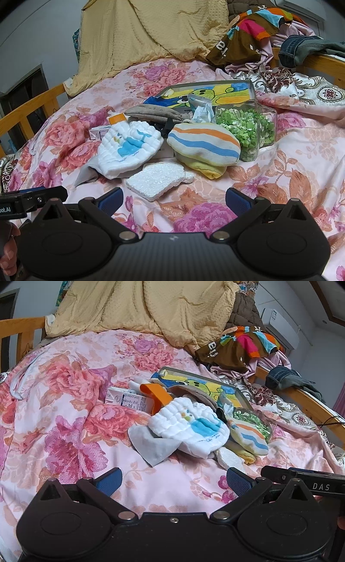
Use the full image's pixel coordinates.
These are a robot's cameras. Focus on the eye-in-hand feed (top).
**Question:** At what distance from the camera does the spot at pixel x=187, y=42 appear? Roughly is fine.
**Answer:** about 84 centimetres

**Question:** What distance is there between the spot at pixel x=53, y=90 and the spot at pixel x=111, y=81? Roughly is fine.
**Answer:** about 35 centimetres

**Question:** how much farther is the spot at pixel x=298, y=138 compared to the flowered bedspread at x=291, y=173
Roughly is fine.
**Answer:** about 6 centimetres

